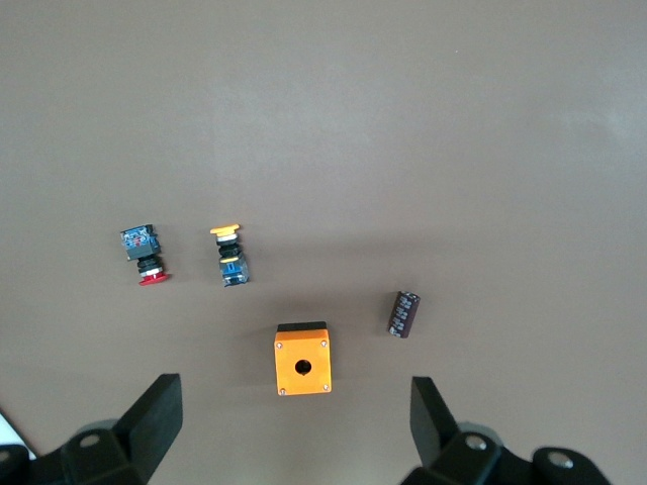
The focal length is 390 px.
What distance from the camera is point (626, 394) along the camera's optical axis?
0.623 metres

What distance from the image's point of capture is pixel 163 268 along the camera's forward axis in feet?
1.799

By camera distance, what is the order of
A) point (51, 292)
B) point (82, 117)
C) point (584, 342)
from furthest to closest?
1. point (584, 342)
2. point (51, 292)
3. point (82, 117)

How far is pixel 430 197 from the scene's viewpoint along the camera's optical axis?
552 millimetres

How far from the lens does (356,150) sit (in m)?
0.535

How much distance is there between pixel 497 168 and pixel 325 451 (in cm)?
50.1

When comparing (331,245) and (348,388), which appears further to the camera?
(348,388)

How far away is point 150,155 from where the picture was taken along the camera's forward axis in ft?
1.713

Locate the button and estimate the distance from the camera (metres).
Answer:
(142,254), 0.517 metres

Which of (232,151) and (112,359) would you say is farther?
(112,359)

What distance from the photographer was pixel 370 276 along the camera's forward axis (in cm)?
56.7

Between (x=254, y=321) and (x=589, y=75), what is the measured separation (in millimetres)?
584

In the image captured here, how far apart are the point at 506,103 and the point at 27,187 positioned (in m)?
0.661

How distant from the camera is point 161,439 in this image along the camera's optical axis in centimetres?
13.2

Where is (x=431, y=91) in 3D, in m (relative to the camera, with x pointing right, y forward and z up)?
(0.142, 0.527, 0.207)

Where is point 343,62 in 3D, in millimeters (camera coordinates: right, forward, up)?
(23, 515, 241)

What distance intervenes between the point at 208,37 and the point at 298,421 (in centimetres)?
56.0

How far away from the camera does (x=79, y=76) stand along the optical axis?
0.501 metres
